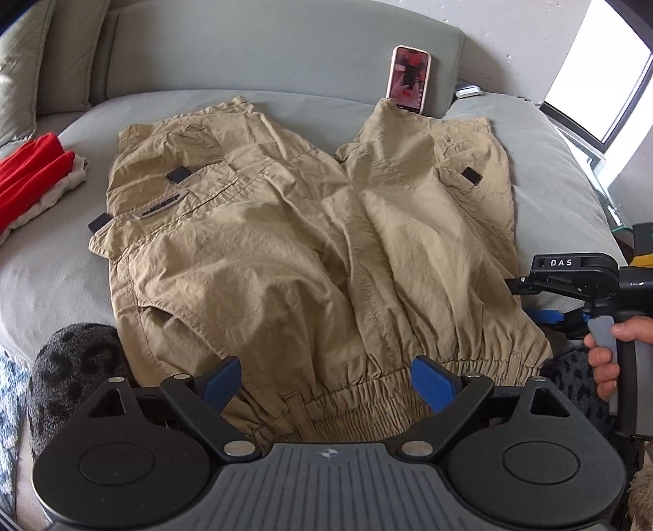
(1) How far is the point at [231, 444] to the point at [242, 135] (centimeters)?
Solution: 42.5 centimeters
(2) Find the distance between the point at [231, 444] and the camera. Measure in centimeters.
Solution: 6.1 centimeters
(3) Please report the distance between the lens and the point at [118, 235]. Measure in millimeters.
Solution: 240 millimeters
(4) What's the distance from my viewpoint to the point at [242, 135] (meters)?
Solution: 0.385 meters
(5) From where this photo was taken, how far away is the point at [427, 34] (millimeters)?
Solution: 472 millimeters
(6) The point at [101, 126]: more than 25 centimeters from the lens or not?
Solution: Yes
